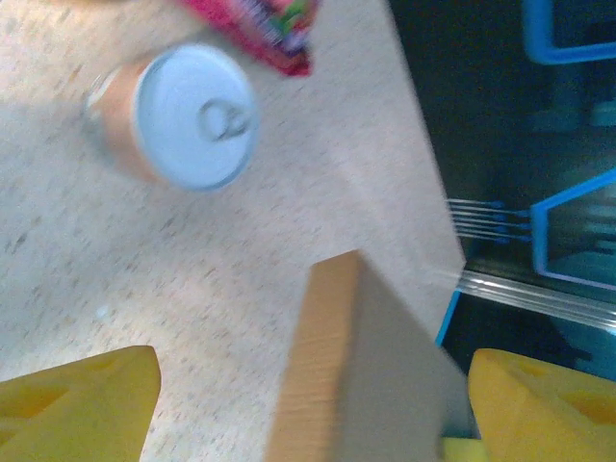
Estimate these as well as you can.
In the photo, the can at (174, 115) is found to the left of the gripper.
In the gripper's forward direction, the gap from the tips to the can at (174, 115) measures 5 in.
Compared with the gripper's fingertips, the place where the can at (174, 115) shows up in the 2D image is higher.
